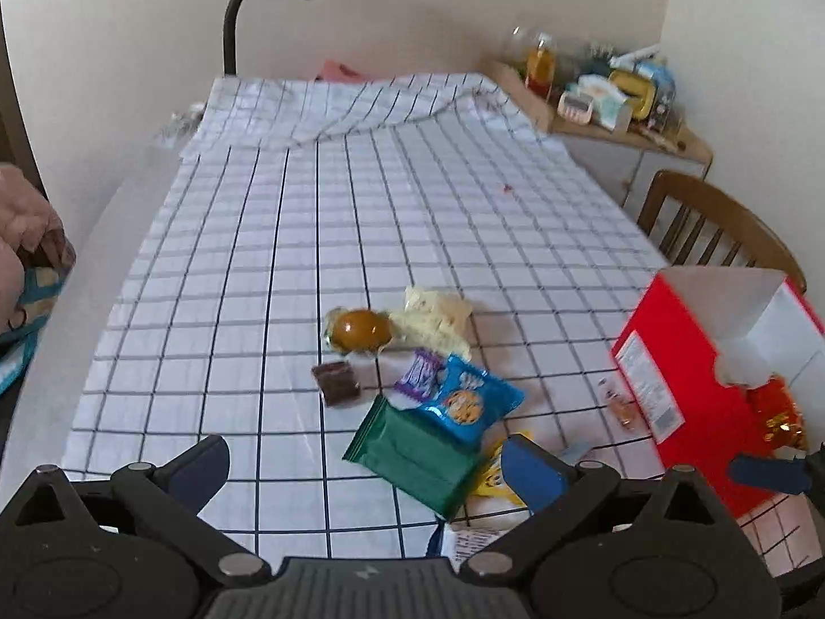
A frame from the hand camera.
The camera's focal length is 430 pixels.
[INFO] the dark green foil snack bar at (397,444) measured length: 9 cm.
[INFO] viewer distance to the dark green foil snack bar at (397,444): 28 cm.
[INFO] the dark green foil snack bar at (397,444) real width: 5 cm.
